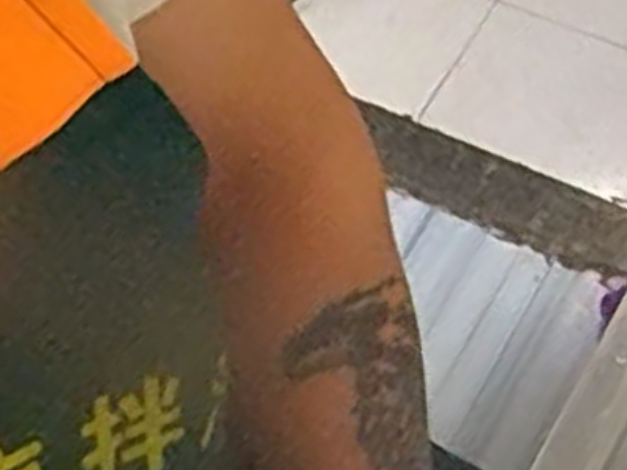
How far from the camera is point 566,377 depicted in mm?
1518

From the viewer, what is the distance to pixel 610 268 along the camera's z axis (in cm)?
152.1

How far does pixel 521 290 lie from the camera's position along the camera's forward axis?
5.141 ft

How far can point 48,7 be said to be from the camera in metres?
0.245

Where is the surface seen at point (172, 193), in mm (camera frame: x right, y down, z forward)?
(-34, -10, 286)

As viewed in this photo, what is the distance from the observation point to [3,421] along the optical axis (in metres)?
0.276

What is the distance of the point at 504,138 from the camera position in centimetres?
164.6

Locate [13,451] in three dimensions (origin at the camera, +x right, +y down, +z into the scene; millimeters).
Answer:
(-71, 53, 279)

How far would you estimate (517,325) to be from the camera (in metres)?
1.568

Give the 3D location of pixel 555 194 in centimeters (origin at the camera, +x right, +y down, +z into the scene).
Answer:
(36.5, -6.1, 159.1)

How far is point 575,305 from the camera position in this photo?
5.000 feet

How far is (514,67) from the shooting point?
1714 millimetres
